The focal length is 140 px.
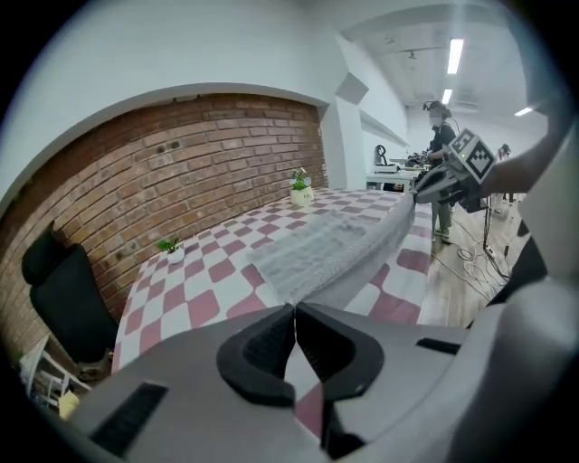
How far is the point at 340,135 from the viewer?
914 mm

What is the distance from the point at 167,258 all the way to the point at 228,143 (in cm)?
62.3

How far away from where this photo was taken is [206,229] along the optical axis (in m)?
0.654

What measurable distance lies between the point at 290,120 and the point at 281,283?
1.057 m

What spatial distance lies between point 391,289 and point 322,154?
1.202 metres

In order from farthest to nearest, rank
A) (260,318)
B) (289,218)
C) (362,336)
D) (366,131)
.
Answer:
(366,131) → (289,218) → (260,318) → (362,336)

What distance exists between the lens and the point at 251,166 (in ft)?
2.395

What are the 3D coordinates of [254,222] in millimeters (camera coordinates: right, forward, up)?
(-165, 582, 49)

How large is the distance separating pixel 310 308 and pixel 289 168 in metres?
0.966

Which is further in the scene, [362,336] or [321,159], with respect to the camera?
[321,159]

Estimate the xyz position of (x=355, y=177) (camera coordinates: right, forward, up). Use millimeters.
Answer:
(587, 1149, 525)

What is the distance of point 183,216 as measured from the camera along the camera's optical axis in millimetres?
561

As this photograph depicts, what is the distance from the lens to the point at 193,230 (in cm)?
60.7

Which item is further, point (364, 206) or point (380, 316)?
point (364, 206)

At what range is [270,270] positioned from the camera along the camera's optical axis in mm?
290

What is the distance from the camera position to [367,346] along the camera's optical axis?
0.046 metres

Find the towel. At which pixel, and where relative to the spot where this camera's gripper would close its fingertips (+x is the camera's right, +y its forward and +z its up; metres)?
(335,243), offset (0.094, 0.210, 0.031)

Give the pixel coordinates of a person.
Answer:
[441,136]

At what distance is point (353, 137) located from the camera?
3.276ft
